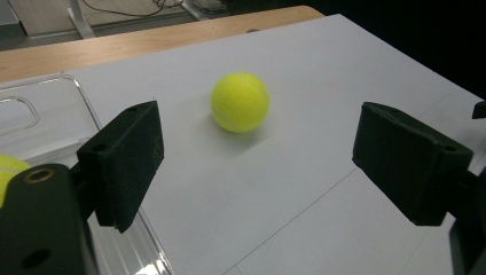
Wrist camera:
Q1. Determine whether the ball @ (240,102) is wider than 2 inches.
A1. Yes

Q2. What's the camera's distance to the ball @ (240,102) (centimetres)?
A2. 24.9

